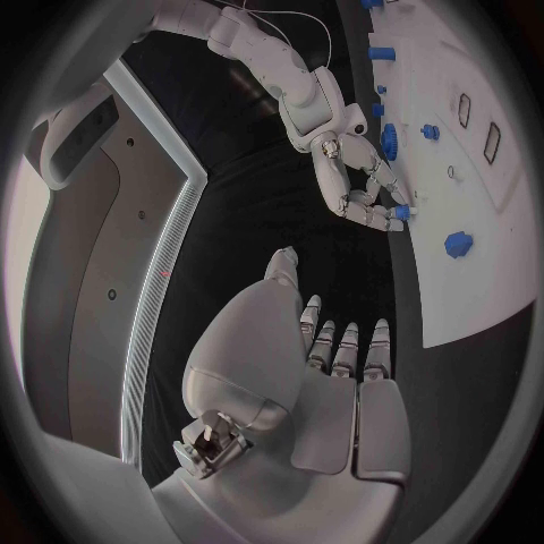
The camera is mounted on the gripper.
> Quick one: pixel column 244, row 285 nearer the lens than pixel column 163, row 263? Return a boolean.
True
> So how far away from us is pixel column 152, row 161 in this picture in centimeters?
It's roughly 111.5 centimetres from the lens.
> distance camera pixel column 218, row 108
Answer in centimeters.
103.8 centimetres.
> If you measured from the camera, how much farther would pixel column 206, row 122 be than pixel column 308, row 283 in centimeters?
Pixel column 206, row 122 is 56.6 centimetres farther back.
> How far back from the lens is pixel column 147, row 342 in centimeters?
Roughly 106.9 centimetres.
